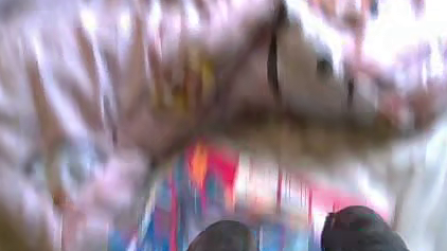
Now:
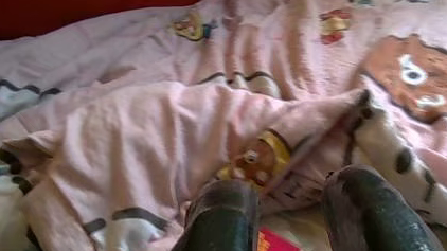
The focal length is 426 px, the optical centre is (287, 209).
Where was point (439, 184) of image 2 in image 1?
[360, 91]
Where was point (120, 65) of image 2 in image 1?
out of view
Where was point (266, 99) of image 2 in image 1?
[184, 19]
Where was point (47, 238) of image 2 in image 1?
out of view
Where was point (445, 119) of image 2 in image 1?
[364, 21]
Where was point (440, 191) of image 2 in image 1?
[360, 92]
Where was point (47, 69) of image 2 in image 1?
out of view
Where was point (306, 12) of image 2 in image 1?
out of view
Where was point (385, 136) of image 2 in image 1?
[304, 44]
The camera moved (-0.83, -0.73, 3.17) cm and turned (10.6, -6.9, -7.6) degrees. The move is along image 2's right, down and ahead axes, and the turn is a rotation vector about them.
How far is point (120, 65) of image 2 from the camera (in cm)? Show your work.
In image 1: out of view, so can't triangulate
Depth ≈ 61.4 cm
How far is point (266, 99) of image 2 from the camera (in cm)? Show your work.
In image 1: (184, 19)
Lens distortion: small
Without the rotation = (184, 19) rotated by (-10.6, 6.9, 7.6) degrees = (260, 102)
Disparity in x = 260 - 266 = -6 px, too small to triangulate
Depth ≈ 44.8 cm
